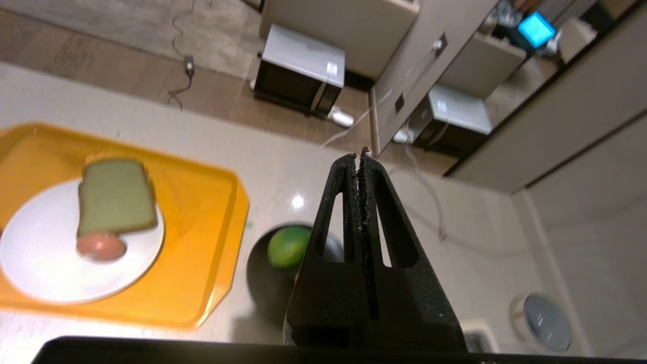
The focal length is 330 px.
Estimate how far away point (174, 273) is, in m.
0.522
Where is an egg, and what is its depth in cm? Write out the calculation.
Pixel: (99, 245)
Endpoints: (101, 232), (101, 262)
Size in pixels = 262 - 232 = 30 px
True size ≈ 4.2 cm
Depth = focal length · true size / size in pixels = 330 · 4.2 / 30 = 46.2 cm
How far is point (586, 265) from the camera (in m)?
0.777
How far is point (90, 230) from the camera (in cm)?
48.0
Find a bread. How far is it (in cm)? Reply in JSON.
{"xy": [115, 188], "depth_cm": 52.0}
